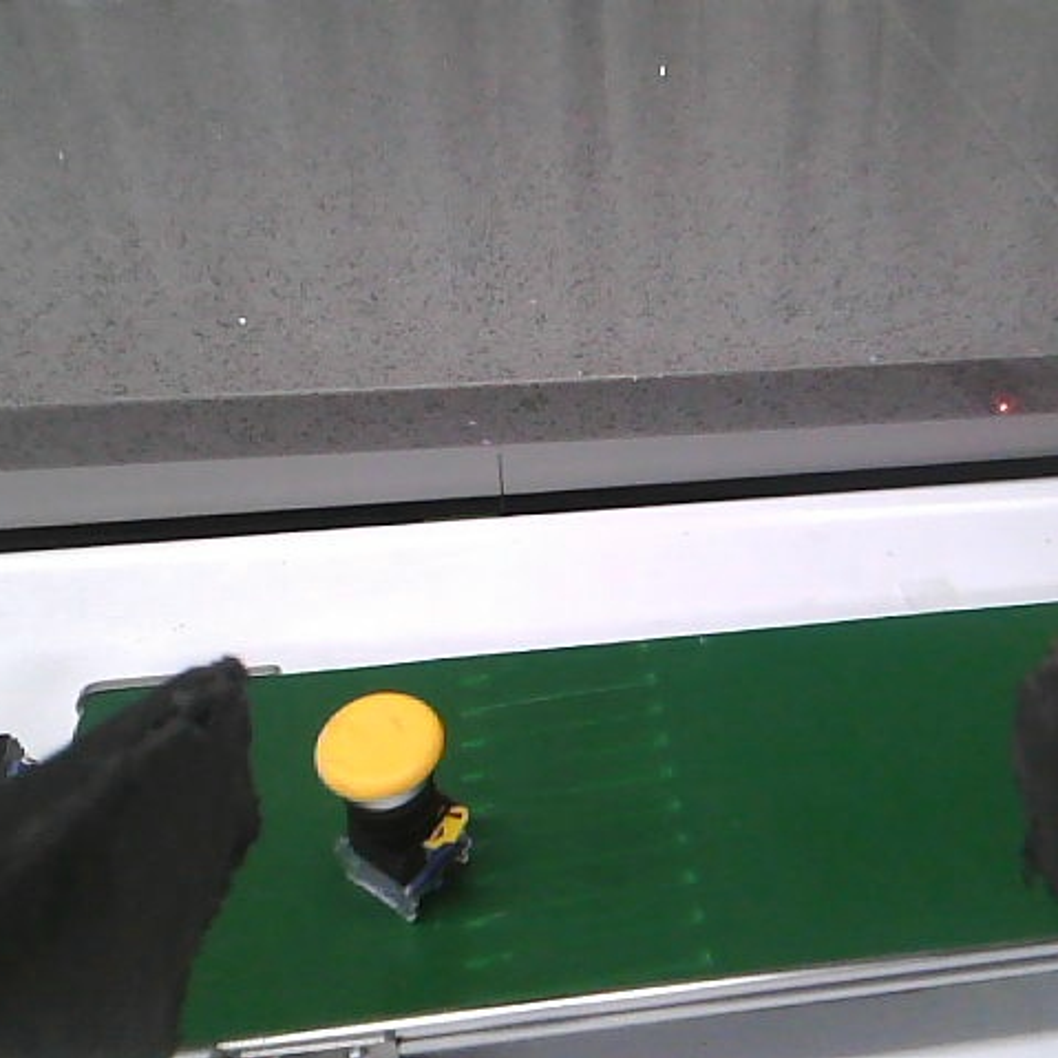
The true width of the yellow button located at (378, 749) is 1.5 inches.
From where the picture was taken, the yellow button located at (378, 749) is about 13.1 inches away.
